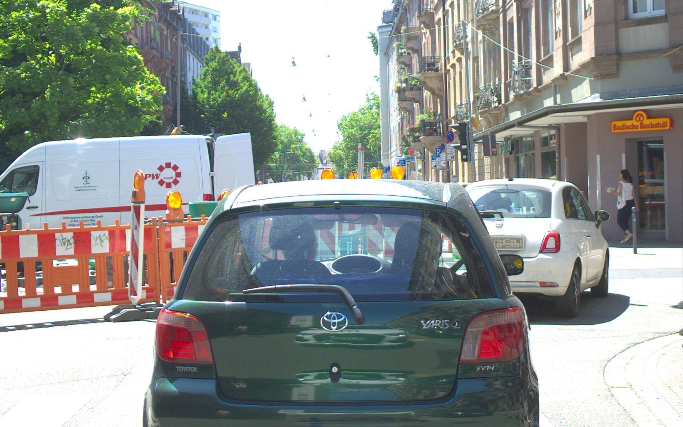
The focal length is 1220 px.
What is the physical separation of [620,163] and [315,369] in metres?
24.9

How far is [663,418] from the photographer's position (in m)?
7.73

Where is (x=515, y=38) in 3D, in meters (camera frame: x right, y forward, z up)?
(6.33, 43.84, 6.10)

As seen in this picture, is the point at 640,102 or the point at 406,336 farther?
the point at 640,102

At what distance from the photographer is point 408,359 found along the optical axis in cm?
459

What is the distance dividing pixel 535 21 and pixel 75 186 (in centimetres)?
1994

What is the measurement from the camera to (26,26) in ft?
122

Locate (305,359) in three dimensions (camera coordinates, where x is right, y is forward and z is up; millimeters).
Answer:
(-125, 4556, -559)

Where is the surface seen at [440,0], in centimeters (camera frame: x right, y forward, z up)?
(609, 7298, 1240)

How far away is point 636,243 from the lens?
1082 inches

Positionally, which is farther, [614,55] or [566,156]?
[566,156]

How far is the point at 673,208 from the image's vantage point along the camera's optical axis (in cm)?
3218

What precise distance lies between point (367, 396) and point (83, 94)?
2947 centimetres

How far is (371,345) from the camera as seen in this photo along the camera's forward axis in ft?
15.0

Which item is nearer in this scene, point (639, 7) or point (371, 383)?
point (371, 383)

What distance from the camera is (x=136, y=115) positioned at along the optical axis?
34644 millimetres

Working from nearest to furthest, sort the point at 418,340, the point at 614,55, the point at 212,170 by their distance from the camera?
the point at 418,340
the point at 212,170
the point at 614,55

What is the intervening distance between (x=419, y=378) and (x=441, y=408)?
14 centimetres

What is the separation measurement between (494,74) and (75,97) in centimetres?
2177

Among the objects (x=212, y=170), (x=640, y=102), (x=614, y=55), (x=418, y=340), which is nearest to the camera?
(x=418, y=340)

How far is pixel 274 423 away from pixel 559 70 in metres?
32.3

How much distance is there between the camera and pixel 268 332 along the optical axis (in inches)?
180

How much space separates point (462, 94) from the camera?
63.2 metres
